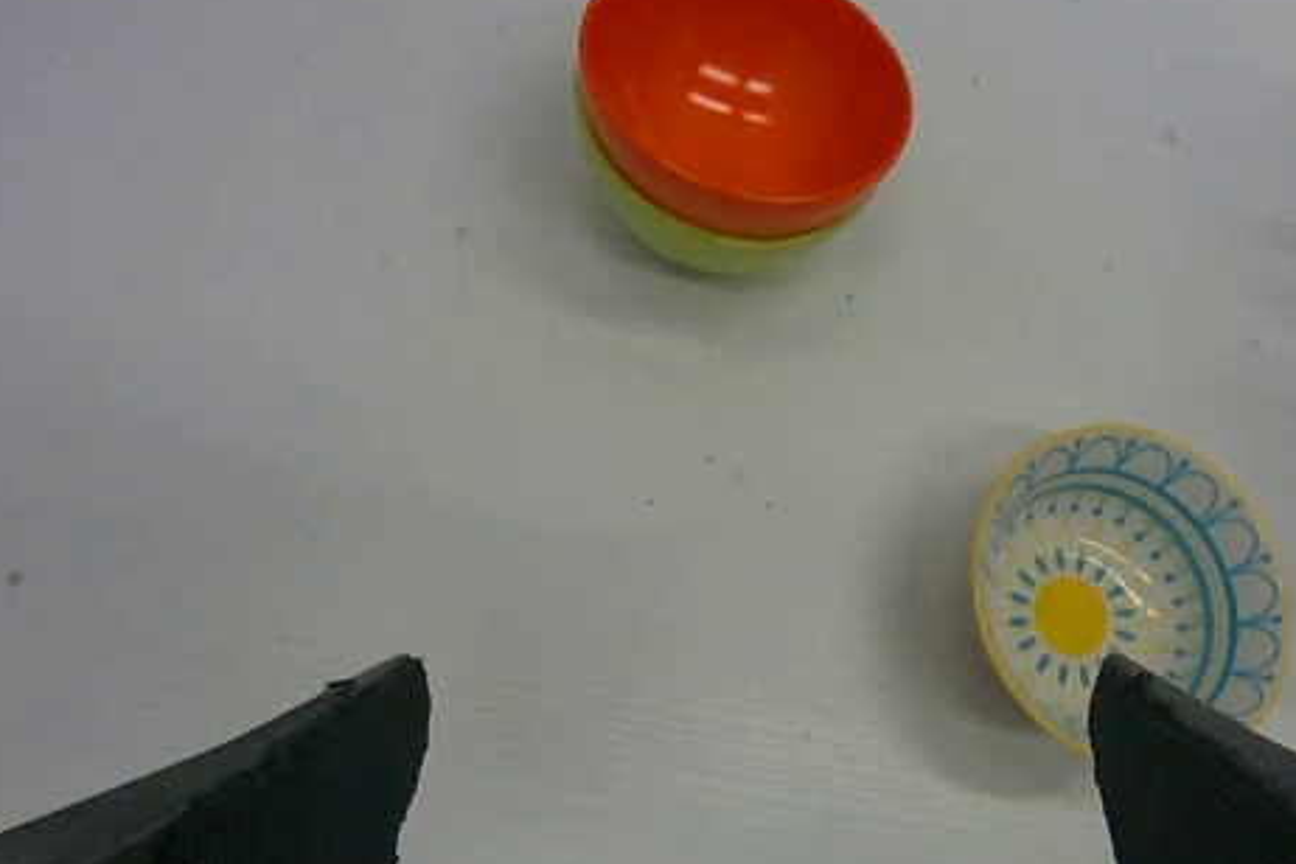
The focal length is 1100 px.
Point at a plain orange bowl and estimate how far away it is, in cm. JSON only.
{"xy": [747, 93], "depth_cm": 39.5}
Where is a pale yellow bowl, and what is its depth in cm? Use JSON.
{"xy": [716, 253], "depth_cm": 37.3}
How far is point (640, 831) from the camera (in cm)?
35.5
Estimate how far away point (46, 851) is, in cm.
8.3
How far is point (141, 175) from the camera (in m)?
0.373
